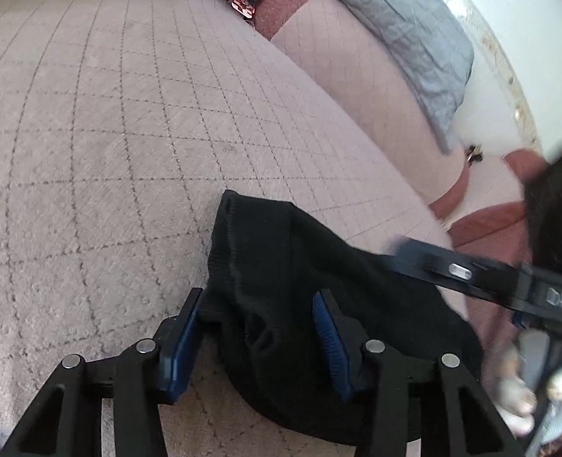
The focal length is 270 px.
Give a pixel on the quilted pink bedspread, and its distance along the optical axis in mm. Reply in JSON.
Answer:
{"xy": [91, 118], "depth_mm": 114}

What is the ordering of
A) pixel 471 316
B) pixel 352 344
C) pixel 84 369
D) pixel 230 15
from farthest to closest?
1. pixel 471 316
2. pixel 230 15
3. pixel 352 344
4. pixel 84 369

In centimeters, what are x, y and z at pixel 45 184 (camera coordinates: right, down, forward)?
(-10.5, -2.0, 8.2)

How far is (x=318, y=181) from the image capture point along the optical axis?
26.9 cm

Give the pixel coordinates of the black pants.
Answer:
[297,281]

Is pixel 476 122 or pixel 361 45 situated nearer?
pixel 361 45

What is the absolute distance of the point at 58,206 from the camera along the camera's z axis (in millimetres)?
85

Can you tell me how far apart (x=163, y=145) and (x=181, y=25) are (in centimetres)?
23.2

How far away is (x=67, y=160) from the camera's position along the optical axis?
0.095m

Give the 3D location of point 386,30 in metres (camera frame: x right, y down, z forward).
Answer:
(0.252, -0.449, 0.444)

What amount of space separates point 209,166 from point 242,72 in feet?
0.596

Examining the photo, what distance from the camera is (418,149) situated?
1.980 ft

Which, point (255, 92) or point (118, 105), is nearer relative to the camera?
point (118, 105)

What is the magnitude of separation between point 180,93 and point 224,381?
0.203 metres

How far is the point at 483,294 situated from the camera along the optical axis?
0.402 feet

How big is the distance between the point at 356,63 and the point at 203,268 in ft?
1.914

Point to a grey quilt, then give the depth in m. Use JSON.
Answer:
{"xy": [392, 23], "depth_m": 0.422}

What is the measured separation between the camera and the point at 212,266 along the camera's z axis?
0.129 m

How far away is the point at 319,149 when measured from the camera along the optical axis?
30.9cm

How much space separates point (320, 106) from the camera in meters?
0.402
